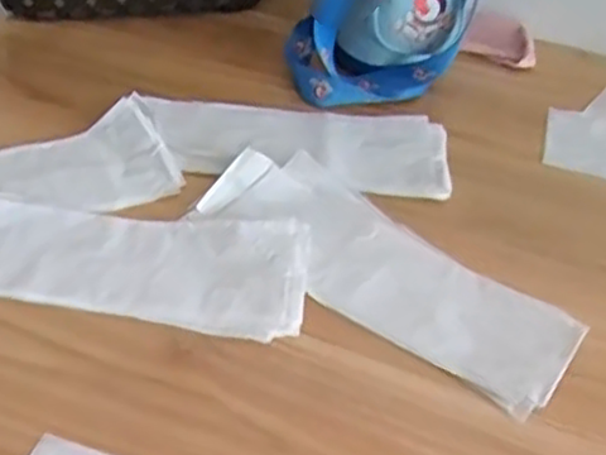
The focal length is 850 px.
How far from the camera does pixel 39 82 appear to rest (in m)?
0.703

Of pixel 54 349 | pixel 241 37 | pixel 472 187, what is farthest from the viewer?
pixel 241 37

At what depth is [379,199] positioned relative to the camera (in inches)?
24.68

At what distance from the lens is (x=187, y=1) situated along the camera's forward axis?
2.559 ft

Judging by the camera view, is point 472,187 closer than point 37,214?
No

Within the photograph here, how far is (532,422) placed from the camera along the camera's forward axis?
1.630ft

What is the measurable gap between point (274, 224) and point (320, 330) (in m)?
0.087

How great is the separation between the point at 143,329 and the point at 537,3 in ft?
2.095

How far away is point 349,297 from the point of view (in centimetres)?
55.1

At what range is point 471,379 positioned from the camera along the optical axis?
0.516 m

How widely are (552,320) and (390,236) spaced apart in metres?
0.122

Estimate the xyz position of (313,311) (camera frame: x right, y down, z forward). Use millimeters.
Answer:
(7, 53, 542)

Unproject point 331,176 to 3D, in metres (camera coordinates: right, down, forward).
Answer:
(0.021, -0.038, 0.638)

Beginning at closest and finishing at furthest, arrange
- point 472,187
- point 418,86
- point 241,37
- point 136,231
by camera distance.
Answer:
1. point 136,231
2. point 472,187
3. point 418,86
4. point 241,37

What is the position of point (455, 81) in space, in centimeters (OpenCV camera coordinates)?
(13.3, -12.7, 75.0)

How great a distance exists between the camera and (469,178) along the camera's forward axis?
2.170 feet

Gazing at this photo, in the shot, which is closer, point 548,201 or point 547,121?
point 548,201

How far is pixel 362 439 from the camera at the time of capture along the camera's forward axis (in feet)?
1.571

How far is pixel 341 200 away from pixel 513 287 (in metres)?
0.134

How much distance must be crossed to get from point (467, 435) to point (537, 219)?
21.3cm

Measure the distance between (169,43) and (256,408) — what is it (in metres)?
0.413

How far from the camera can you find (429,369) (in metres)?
0.520

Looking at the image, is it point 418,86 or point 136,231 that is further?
point 418,86
